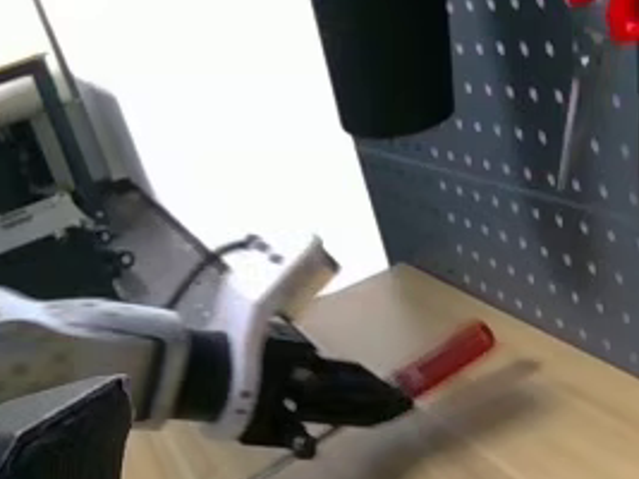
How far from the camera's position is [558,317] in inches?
23.25

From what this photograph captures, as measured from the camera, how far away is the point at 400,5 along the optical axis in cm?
47.3

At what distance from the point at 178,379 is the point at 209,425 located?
3.8cm

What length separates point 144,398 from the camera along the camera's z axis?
0.47 meters

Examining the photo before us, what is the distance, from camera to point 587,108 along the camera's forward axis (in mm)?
465

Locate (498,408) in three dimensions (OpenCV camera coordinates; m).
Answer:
(0.108, 0.101, 0.554)

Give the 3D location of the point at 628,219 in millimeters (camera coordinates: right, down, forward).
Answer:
(156, -10, 470)

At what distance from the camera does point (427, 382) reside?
0.57 metres

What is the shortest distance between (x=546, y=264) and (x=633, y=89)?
0.17m

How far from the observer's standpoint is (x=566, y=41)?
460mm

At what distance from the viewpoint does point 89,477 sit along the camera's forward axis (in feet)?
0.29

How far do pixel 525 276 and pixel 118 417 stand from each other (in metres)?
0.53

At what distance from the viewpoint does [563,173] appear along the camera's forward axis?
50.9cm

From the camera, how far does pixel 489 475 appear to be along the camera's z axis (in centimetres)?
49.4

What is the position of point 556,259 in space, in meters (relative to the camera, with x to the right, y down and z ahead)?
(0.142, 0.013, 0.559)
